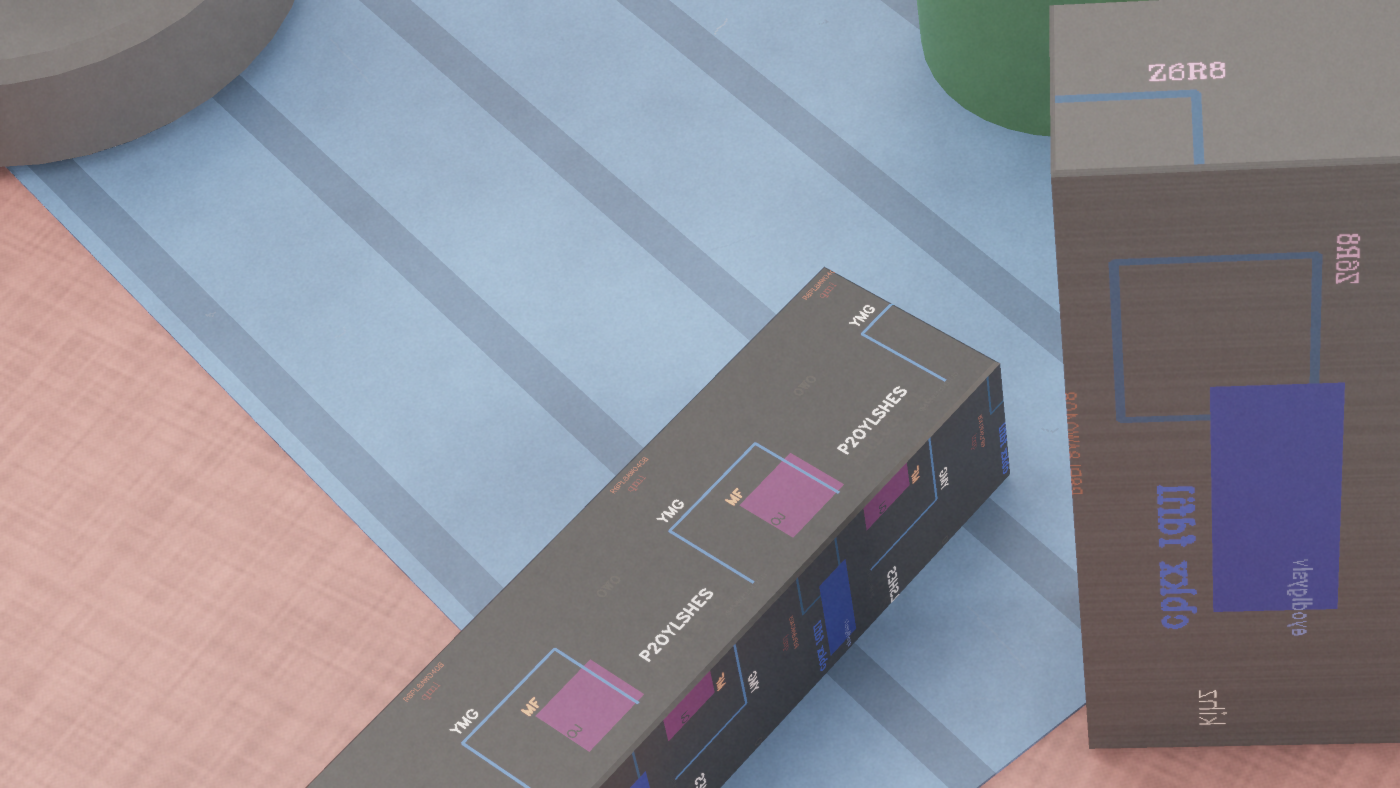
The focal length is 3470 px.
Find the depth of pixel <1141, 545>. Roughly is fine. Around 63 cm
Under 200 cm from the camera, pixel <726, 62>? Yes
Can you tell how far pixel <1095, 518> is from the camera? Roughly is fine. Around 62 cm
